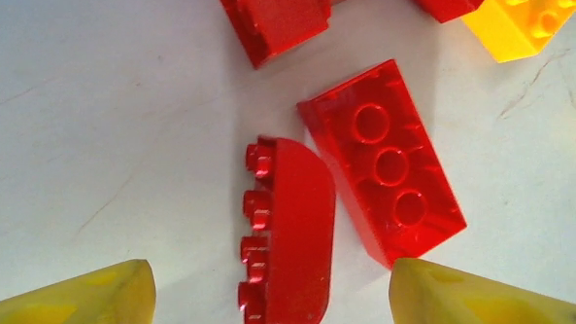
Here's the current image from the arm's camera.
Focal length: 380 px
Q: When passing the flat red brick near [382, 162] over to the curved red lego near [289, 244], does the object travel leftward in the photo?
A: Yes.
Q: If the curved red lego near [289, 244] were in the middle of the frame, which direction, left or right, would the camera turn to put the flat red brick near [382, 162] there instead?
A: Right.
